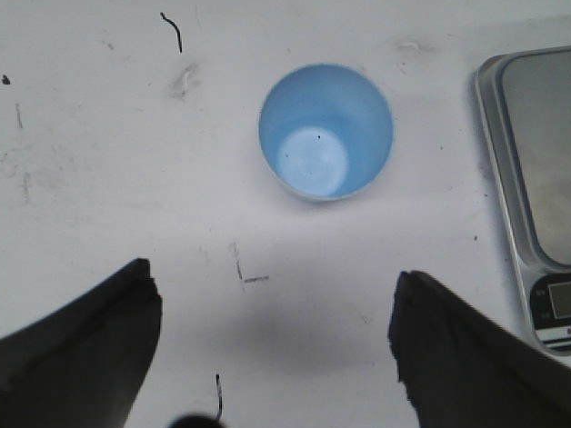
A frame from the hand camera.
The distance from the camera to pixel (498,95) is 11.6 inches.
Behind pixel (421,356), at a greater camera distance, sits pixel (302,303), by 8.1 inches.
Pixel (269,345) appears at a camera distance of 12.0 inches.
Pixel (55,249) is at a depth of 12.1 inches.
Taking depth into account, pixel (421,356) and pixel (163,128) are 10.5 inches apart.
